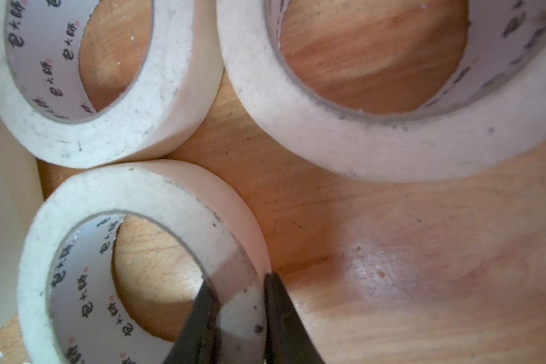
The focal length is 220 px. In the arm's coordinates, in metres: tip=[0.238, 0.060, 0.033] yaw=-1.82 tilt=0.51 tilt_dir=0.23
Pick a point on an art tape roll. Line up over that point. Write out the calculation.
Art tape roll: at (499, 107)
Where the gripper would land: (243, 286)
Gap right in the image ≈ 0.075 m
Gap up in the image ≈ 0.065 m
Image right, in the arm's axes = (cos(yaw), sin(yaw)) = (cos(-1.82), sin(-1.82)) = (-0.247, -0.969)
Image up, in the arm's axes = (-sin(yaw), cos(yaw)) = (0.969, -0.247)
Move = gap right × image right + gap up × image up = 0.075 × (-0.247, -0.969) + 0.065 × (0.969, -0.247) = (0.044, -0.089) m
New position = tip + move = (0.238, 0.060) + (0.044, -0.089) = (0.282, -0.029) m
Distance to move = √(0.044² + (-0.089)²) = 0.099 m
Lined up already (within 0.02 m)? 0.099 ≥ 0.02, so no
